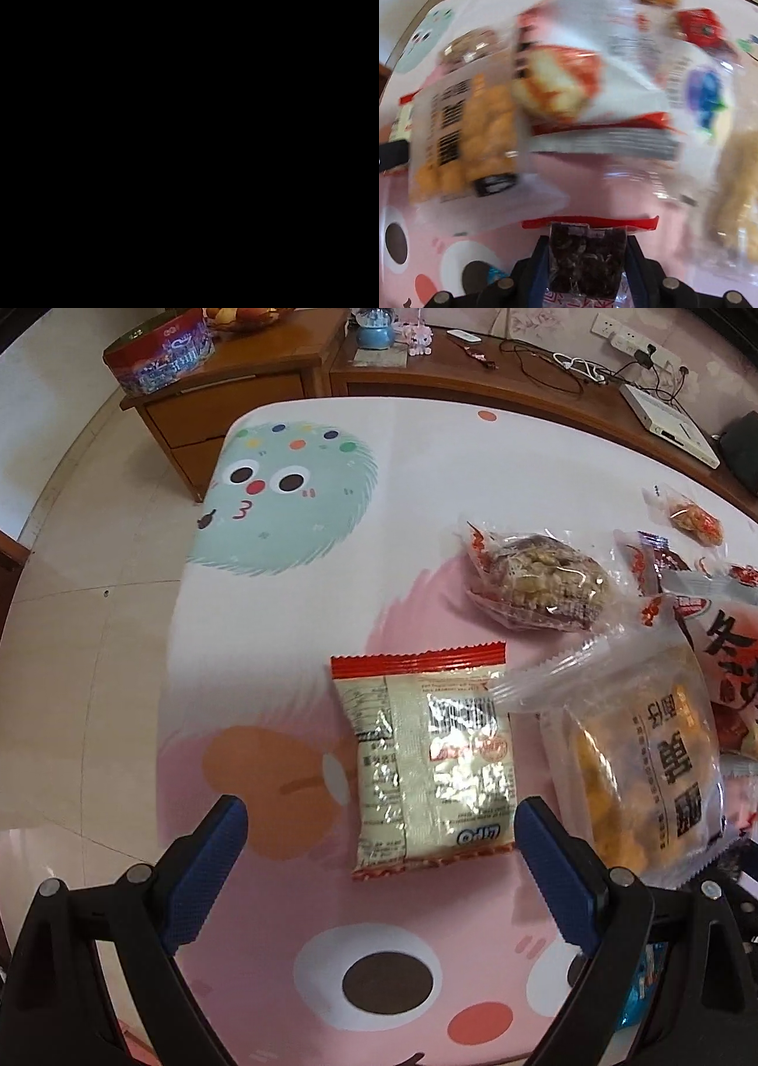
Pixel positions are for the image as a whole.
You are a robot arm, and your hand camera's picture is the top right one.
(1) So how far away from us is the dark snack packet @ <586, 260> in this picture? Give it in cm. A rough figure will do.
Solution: 10
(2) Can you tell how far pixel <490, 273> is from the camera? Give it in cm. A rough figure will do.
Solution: 13
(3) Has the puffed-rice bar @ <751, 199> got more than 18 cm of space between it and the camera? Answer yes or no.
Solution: no
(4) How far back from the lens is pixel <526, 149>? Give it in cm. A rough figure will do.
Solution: 11
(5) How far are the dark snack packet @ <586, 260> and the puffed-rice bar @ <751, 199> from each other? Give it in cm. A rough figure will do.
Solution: 10
